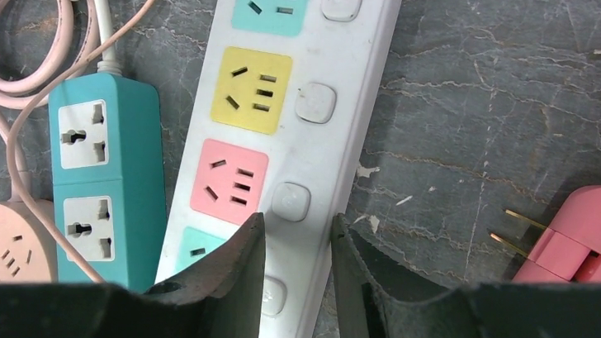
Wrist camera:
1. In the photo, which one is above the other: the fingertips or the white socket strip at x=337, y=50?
In the photo, the white socket strip at x=337, y=50 is above the fingertips.
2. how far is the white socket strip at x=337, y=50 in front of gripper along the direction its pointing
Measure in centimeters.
4.8 cm.
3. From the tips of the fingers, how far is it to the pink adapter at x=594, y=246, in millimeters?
Around 109 mm to the pink adapter at x=594, y=246.
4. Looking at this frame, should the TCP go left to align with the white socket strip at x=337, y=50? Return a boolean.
false
